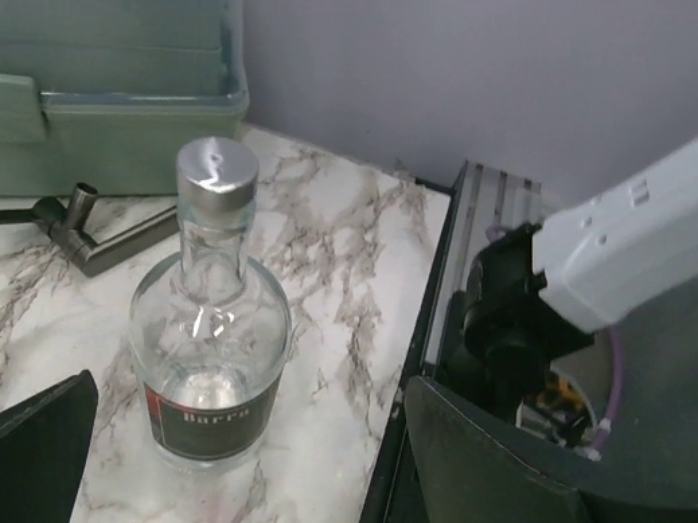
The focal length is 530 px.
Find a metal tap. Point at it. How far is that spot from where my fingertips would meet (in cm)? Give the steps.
Where the fingertips would meet: at (249, 389), depth ≈ 14.9 cm
Metal tap: at (63, 222), depth ≈ 46.2 cm
Forward = object depth - fingertip depth = 46.2 - 14.9 = 31.3 cm
Right of the fingertips ≈ -17.8 cm
Down from the fingertips ≈ -10.7 cm
Total distance = √(forward² + right² + down²) = √(31.3² + (-17.8)² + (-10.7)²) = 37.6 cm
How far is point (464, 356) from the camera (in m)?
0.41
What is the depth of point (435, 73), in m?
0.56
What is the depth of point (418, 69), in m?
0.57
